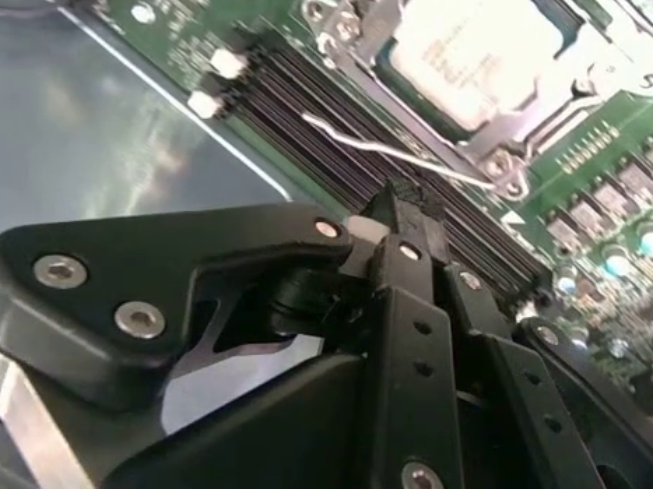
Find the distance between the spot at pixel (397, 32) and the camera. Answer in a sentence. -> The distance between the lens and the spot at pixel (397, 32) is 17.5 cm.
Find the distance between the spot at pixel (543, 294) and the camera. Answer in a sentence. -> The distance between the lens and the spot at pixel (543, 294) is 20.3 cm.
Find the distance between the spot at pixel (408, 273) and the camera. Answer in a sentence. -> The distance between the lens and the spot at pixel (408, 273) is 11.3 cm.
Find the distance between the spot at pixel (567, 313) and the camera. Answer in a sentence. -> The distance between the lens and the spot at pixel (567, 313) is 22.1 cm.
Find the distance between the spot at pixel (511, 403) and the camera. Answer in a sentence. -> The distance between the lens and the spot at pixel (511, 403) is 8.3 cm.
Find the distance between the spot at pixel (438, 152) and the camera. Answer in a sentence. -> The distance between the lens and the spot at pixel (438, 152) is 20.0 cm.
